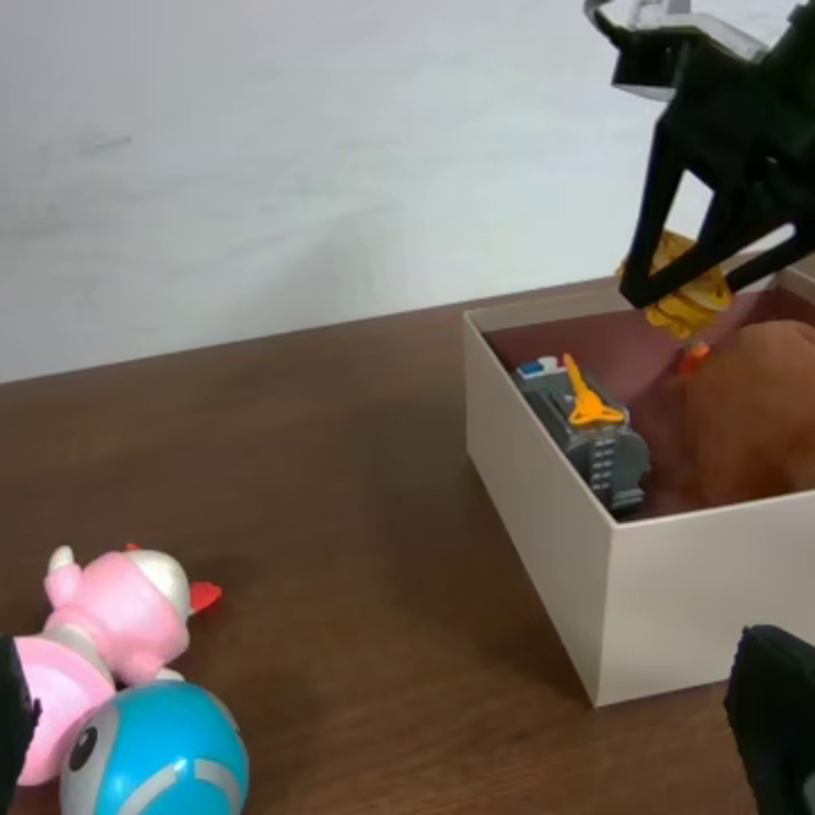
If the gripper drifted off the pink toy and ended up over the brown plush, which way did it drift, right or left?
Right
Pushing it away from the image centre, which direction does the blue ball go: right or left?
Left
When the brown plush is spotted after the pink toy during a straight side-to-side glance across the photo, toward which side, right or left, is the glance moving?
Right
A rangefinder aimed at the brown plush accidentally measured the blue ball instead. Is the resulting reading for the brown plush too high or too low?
Too low
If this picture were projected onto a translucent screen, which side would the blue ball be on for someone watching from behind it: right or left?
Right
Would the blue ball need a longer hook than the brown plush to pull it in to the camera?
No
